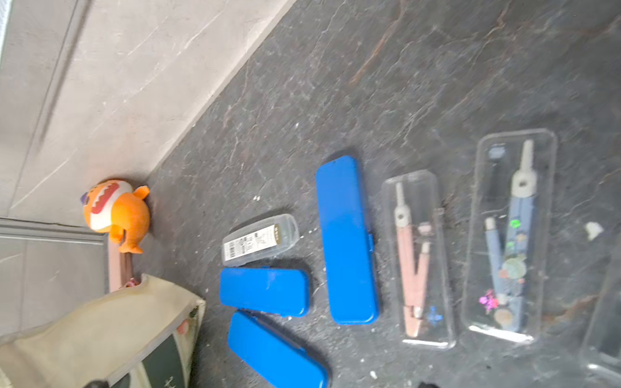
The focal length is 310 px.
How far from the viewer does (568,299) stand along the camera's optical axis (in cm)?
23.1

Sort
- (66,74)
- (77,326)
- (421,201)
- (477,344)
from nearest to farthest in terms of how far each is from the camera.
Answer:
1. (477,344)
2. (421,201)
3. (77,326)
4. (66,74)

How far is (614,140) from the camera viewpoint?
23.6 cm

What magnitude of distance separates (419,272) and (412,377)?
8.7cm

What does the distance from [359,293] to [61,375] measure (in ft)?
1.109

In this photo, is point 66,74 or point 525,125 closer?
point 525,125

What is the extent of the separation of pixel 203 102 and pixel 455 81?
1.445ft

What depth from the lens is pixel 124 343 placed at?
355 mm

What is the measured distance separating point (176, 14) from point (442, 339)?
496mm

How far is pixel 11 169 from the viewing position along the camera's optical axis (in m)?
0.591

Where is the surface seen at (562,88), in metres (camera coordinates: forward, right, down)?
(0.260, 0.179, -0.070)

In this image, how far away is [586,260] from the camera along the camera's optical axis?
23.0cm

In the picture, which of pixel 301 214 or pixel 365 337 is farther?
pixel 301 214

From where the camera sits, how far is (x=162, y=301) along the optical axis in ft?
1.414

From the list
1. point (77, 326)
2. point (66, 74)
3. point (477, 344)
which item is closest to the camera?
point (477, 344)

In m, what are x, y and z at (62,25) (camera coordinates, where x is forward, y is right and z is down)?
(0.409, -0.345, -0.218)

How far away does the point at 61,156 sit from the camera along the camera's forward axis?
1.967ft

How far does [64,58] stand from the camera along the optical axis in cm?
44.2

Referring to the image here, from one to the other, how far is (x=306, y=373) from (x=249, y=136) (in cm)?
31.9

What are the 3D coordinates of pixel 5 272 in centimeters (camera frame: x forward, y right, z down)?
(68.7, -77.4, 18.5)

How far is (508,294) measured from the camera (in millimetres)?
247

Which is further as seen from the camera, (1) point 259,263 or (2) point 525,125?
(1) point 259,263

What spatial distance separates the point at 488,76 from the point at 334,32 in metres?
0.194
